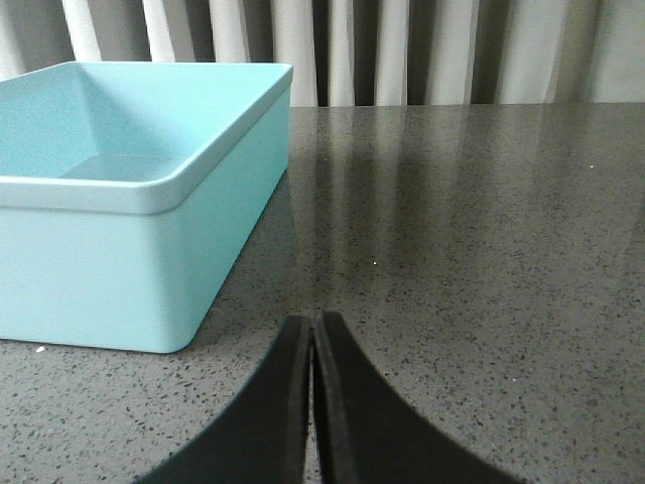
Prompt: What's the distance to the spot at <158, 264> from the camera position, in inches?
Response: 9.5 in

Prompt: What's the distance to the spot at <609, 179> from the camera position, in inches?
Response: 18.3 in

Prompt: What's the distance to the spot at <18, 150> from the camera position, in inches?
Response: 17.9 in

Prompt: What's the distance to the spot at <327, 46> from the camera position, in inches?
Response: 29.1 in

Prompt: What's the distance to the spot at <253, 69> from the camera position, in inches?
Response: 19.4 in

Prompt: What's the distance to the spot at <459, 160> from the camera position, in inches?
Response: 21.0 in

